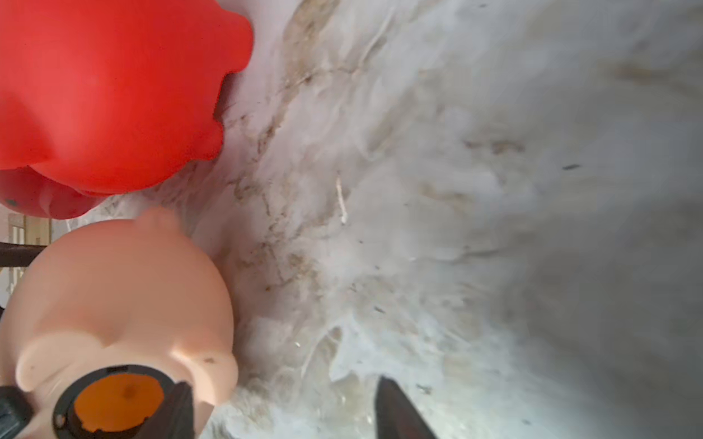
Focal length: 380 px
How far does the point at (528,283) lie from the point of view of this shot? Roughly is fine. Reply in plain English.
I'd say 115 millimetres.
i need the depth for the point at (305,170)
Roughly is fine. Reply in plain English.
Looks like 161 millimetres.
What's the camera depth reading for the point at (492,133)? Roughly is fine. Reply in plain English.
Around 117 millimetres.
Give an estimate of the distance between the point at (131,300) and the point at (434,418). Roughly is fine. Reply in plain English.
About 110 millimetres, straight-line.
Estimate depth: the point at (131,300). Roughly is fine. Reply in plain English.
128 millimetres, roughly.
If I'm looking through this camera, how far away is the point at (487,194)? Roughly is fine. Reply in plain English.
It's 119 millimetres away.
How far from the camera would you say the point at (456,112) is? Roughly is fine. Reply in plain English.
123 millimetres from the camera.
